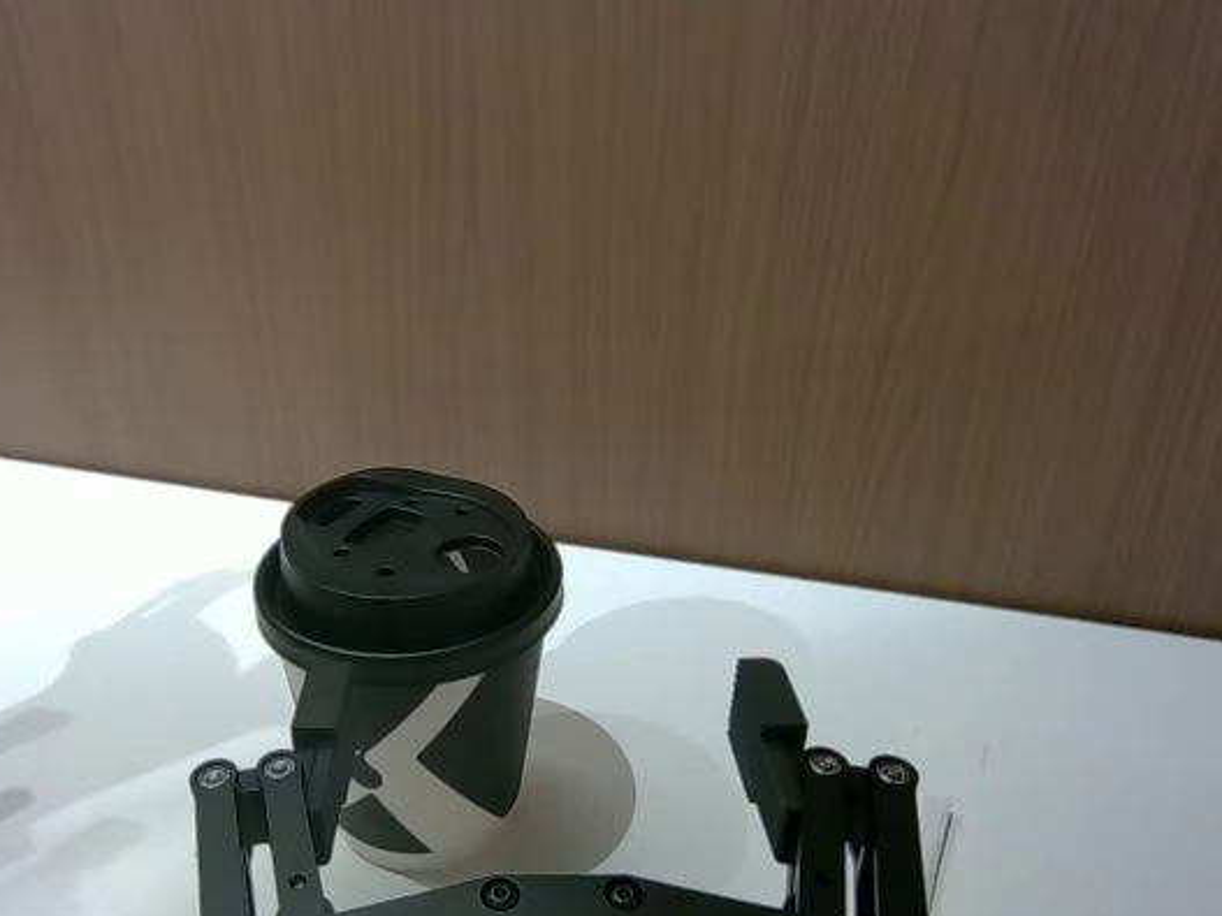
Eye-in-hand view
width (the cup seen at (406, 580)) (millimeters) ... 78
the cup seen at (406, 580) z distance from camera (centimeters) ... 24.3
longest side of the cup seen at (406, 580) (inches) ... 4.7
